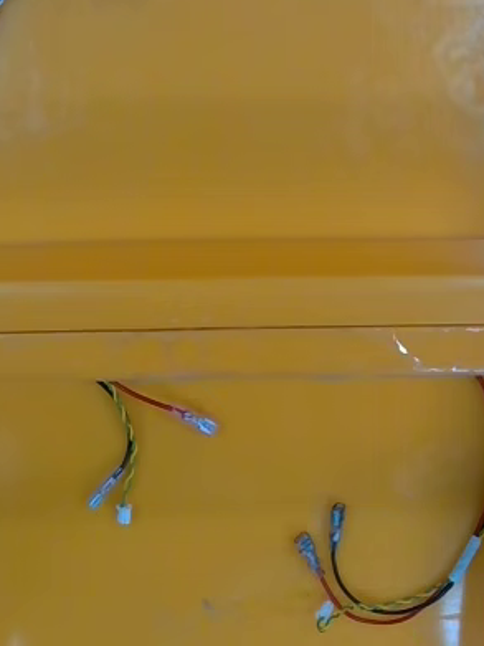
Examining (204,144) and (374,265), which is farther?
(204,144)

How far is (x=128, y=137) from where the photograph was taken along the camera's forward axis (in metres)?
0.243

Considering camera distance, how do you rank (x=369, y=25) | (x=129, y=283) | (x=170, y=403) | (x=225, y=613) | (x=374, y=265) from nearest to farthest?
(x=129, y=283)
(x=374, y=265)
(x=369, y=25)
(x=170, y=403)
(x=225, y=613)

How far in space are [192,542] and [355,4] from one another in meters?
0.220

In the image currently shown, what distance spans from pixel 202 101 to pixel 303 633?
0.768 feet

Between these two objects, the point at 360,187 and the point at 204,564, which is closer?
the point at 360,187

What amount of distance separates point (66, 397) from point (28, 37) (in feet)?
0.438

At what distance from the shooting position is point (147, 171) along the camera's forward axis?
0.247 metres

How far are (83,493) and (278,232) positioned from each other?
0.446ft

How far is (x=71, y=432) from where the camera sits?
0.873 ft

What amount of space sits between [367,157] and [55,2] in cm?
12.3

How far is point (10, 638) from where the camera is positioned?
28.6 cm

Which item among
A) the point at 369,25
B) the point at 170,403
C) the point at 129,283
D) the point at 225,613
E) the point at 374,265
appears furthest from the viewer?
the point at 225,613

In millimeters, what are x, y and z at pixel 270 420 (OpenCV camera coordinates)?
(11, 41, 270)

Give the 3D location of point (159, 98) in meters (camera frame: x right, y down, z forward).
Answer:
(-0.030, -0.080, 0.241)

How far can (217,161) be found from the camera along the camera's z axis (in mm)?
247

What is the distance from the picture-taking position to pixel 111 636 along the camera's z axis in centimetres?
28.9

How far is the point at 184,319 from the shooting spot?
0.195m

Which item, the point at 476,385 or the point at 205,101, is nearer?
the point at 205,101

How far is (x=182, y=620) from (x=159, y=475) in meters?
0.075

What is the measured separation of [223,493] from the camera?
276mm

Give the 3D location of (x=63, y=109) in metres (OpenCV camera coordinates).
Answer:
(-0.065, -0.076, 0.240)

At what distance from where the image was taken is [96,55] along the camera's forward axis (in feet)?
0.776
